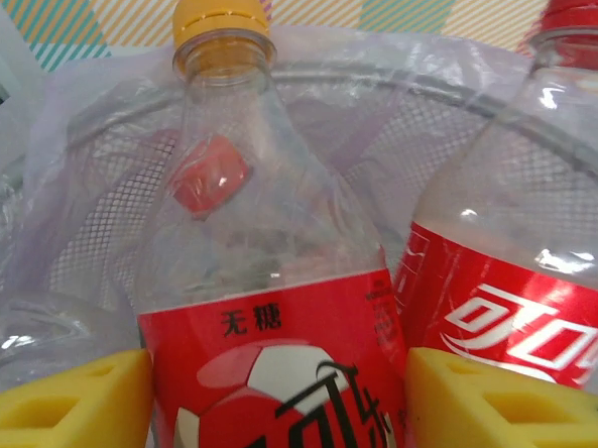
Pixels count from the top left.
<question>In the left-right direction, how far is the bottle seen at [264, 302] from the fingers in mm?</question>
<answer>3 mm left.</answer>
<question>wrist camera vertical offset from the gripper's centerline to the bottle seen at [264, 302]
In mm, please.</question>
<answer>26 mm up.</answer>
<question>I'd like the distance from the camera to the red label seen at [282, 376]. In mm, please.</question>
<answer>73 mm.</answer>
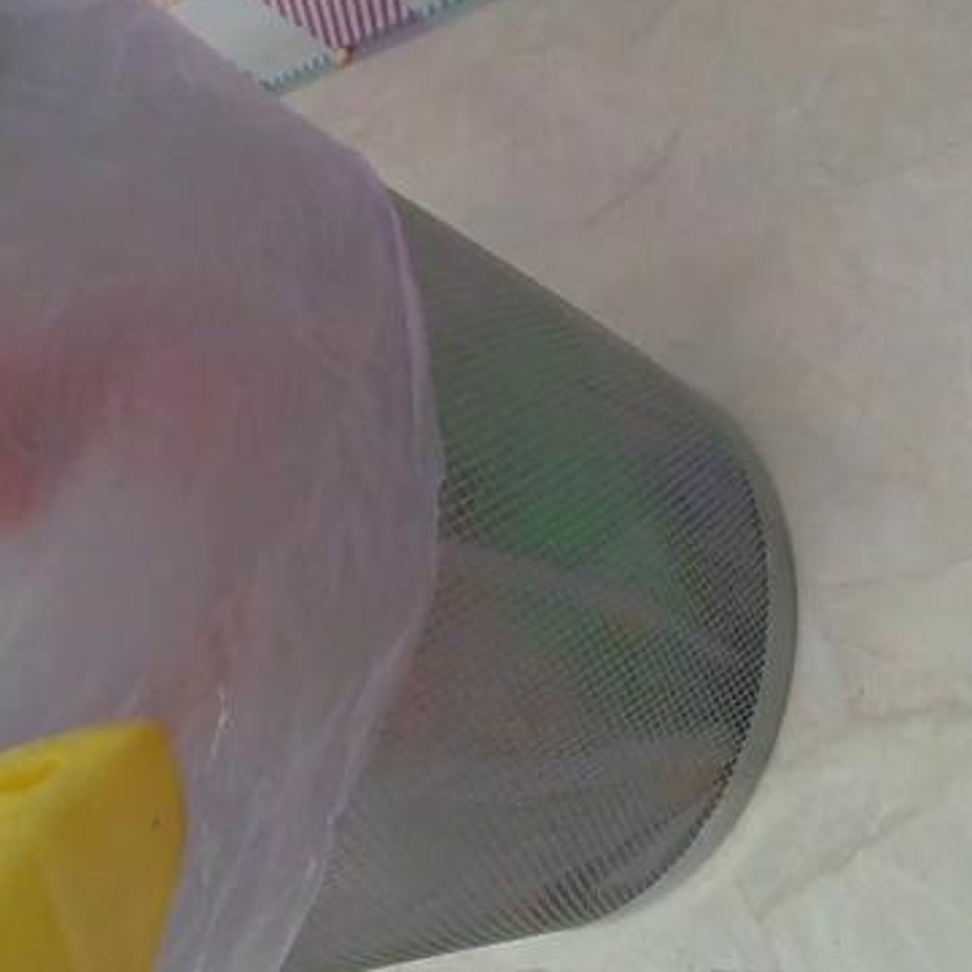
<question>In the left-right direction, how far is the bin seen at [591, 706] from the fingers in mm?</question>
<answer>3 mm right.</answer>
<question>I'd like the distance from the camera to the bin seen at [591, 706]. In mm, please.</question>
<answer>257 mm.</answer>
